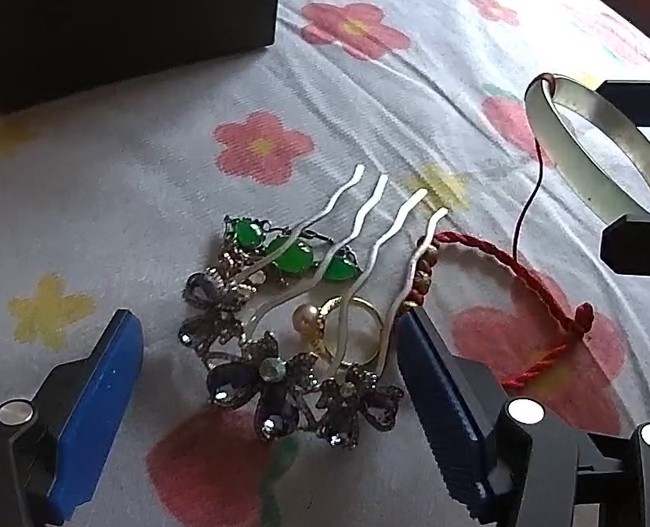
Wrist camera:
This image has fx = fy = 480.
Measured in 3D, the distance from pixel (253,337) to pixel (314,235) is 4cm.
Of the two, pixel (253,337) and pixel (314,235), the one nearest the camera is pixel (253,337).
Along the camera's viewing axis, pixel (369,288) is 14cm out.
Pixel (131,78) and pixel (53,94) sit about 3cm from each other.
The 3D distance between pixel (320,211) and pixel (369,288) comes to 3cm.
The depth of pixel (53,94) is 16cm.
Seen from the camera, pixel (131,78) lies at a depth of 18cm.
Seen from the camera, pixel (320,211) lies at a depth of 15cm.
